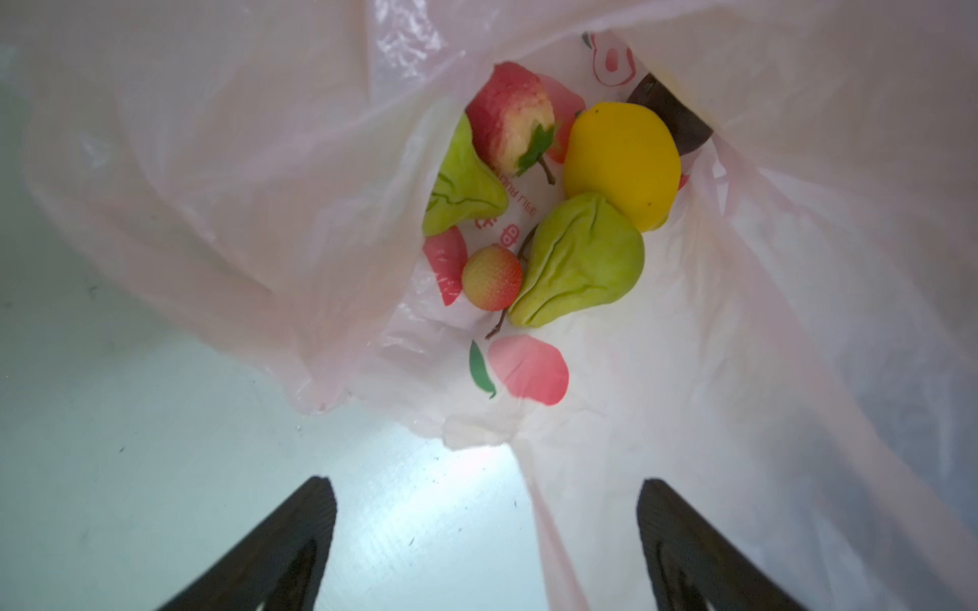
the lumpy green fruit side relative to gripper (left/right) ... right
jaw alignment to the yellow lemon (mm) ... right: 87; up: 66
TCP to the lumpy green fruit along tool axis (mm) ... 126
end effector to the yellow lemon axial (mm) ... 164
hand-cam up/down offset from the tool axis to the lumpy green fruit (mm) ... up: 16
